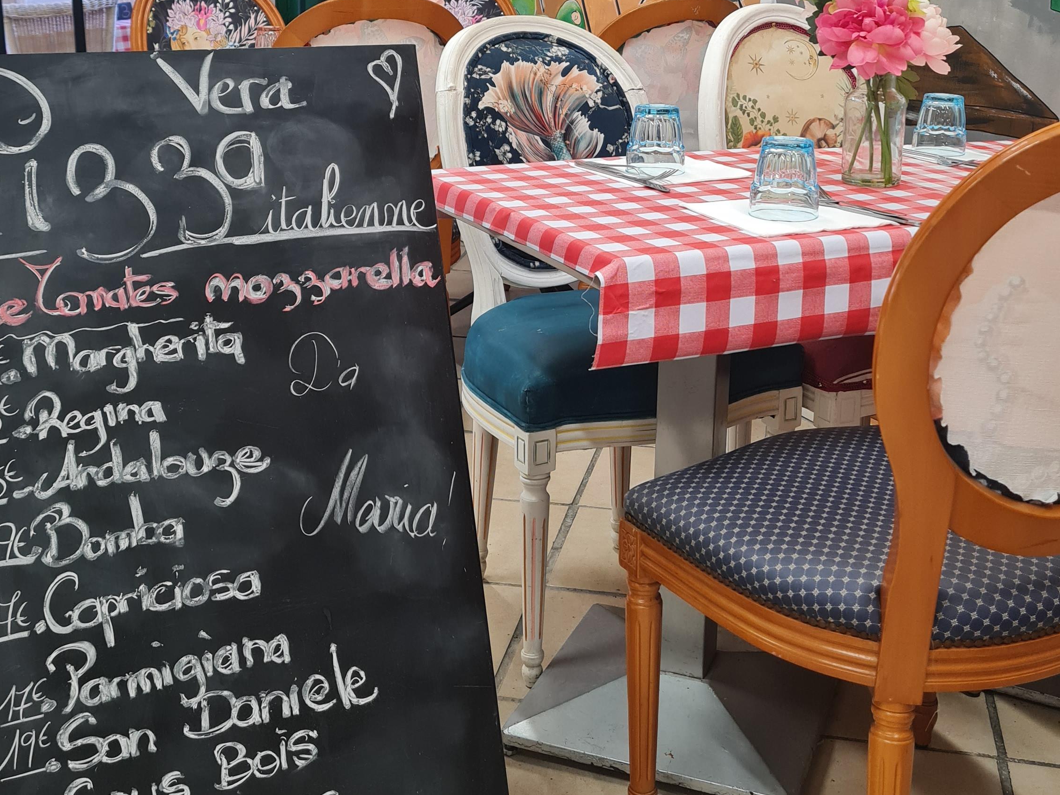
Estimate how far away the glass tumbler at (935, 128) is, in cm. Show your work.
Endpoints: (936, 92), (936, 159)
True size ≈ 11.0 cm
Size in the image = 159 − 92 = 67 px
Focal length ≈ 1420 px
Depth = focal length × true size / size in the image = 1420 × 11.0 / 67 = 233.1 cm
